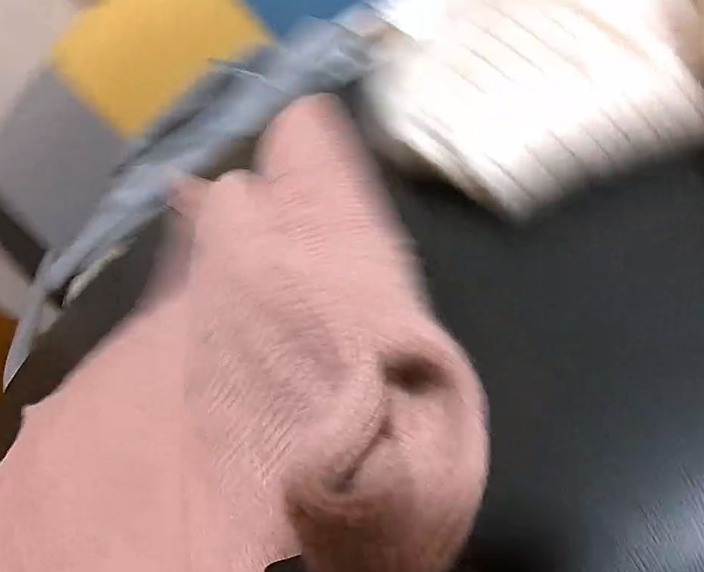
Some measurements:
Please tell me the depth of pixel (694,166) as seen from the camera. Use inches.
About 7.1 inches
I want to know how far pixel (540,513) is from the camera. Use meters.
About 0.133 meters
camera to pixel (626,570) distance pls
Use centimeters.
About 10.5 centimeters
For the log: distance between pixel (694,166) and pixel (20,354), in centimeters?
About 105.1 centimeters
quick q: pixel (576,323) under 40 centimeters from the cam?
Yes
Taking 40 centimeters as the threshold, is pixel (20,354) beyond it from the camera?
Yes
